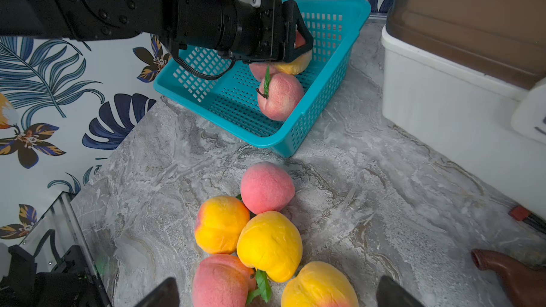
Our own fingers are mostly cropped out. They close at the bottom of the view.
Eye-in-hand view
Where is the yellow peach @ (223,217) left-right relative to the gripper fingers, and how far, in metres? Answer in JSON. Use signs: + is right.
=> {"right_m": -0.08}
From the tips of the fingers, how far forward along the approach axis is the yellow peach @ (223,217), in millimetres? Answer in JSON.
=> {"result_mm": 156}
